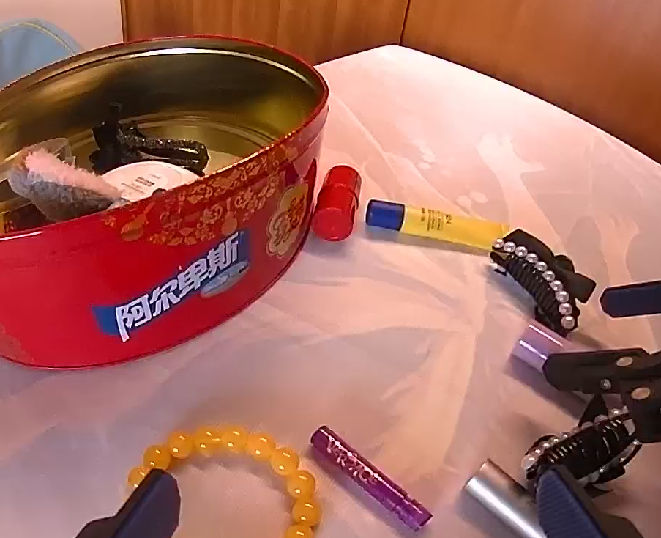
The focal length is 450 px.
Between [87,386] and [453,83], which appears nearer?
[87,386]

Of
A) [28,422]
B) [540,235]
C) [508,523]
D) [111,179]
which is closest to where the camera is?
[508,523]

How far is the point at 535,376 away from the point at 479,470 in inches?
3.05

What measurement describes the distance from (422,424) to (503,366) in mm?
60

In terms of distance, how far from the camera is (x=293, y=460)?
16.7 cm

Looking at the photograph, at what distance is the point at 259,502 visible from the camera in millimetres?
160

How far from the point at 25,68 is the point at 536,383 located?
0.77 metres

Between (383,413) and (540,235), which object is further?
(540,235)

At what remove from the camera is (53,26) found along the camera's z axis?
21.52 inches

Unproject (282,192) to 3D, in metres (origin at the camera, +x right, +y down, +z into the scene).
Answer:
(-0.023, -0.037, 0.210)

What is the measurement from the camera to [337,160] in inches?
13.73

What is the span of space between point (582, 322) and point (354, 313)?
0.475 feet

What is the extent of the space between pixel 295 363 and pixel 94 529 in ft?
0.46

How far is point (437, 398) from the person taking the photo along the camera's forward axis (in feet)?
0.66

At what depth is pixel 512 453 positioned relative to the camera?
0.18 m

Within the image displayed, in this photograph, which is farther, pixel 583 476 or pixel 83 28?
pixel 83 28

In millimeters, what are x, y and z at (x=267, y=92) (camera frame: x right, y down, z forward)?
(-49, -139, 330)

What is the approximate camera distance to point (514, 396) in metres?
0.21

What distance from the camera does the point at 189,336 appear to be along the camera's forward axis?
0.21m

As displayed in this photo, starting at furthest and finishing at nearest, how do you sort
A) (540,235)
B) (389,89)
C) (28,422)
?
(389,89) > (540,235) > (28,422)

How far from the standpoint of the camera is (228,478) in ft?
0.55

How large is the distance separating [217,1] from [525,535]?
950 millimetres

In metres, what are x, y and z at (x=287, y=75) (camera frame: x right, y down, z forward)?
(-0.032, -0.140, 0.303)
